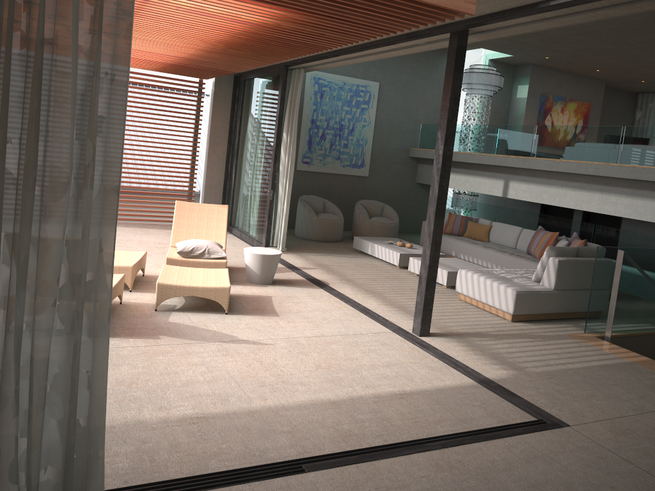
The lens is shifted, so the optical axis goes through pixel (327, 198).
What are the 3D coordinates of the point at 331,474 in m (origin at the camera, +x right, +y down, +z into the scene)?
(0.02, 1.45, 2.97)

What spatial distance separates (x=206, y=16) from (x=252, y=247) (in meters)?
3.04

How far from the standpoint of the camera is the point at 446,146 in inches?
210

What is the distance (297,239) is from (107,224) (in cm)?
831

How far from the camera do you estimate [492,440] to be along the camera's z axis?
11.6 feet

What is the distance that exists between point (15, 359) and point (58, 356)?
0.22 metres

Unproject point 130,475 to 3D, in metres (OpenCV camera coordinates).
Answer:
(-0.97, 1.37, 2.80)

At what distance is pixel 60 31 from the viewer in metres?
2.02

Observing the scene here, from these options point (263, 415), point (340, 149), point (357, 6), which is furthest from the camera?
point (340, 149)

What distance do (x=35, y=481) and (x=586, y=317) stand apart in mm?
6392

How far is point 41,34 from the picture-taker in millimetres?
2024

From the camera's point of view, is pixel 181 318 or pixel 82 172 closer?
pixel 82 172

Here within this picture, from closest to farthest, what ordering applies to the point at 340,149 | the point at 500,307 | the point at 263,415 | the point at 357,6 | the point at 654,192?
the point at 263,415
the point at 357,6
the point at 500,307
the point at 654,192
the point at 340,149

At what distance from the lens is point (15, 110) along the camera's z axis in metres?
2.15

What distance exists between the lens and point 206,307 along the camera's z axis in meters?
5.70

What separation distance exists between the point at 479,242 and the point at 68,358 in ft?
27.6

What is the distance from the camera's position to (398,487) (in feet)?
9.56

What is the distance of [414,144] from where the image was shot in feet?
42.3

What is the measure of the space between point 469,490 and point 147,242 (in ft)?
22.2

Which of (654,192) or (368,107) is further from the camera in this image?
(368,107)

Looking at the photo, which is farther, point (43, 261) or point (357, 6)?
point (357, 6)

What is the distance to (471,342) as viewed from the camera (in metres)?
5.46

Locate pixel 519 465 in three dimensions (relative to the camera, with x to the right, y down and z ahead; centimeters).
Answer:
(111, 155, 327)
